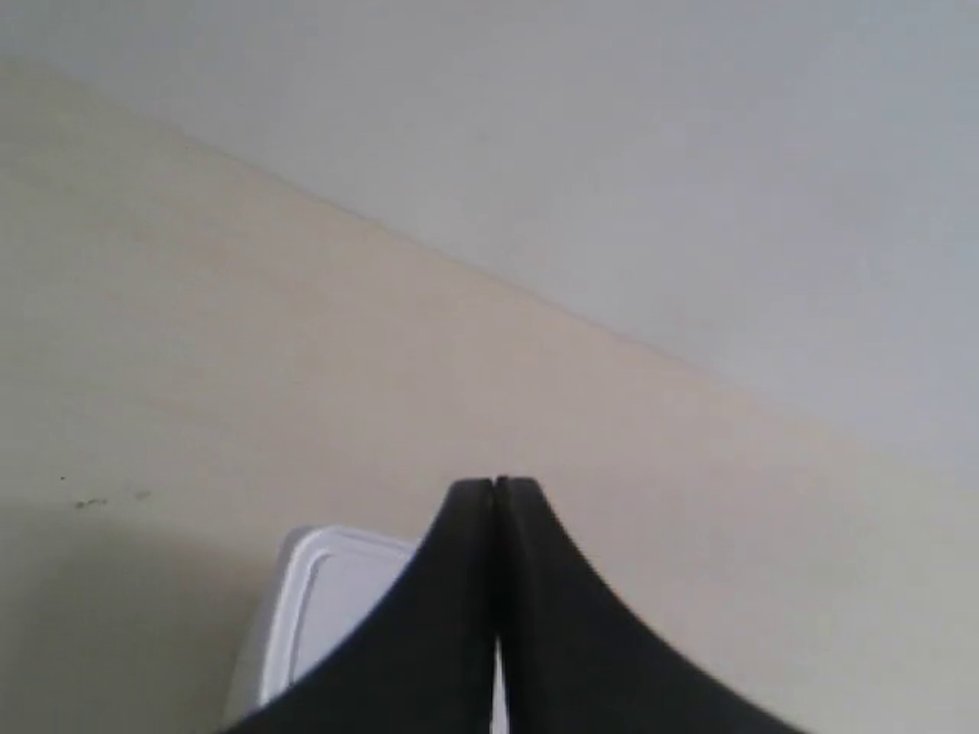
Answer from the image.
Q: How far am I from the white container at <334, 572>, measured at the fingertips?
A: 24.8cm.
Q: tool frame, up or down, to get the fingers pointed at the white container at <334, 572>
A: Down.
